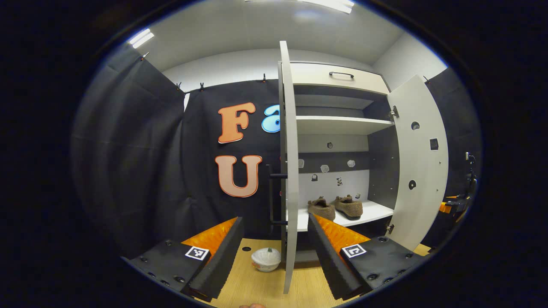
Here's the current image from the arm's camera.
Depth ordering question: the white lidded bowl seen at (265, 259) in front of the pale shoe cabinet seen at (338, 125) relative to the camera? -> yes
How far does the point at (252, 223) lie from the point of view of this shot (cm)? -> 76.6
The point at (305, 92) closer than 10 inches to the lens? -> no
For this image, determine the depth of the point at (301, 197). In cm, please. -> 71.8
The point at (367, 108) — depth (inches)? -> 23.9
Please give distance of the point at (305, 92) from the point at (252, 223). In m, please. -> 0.870
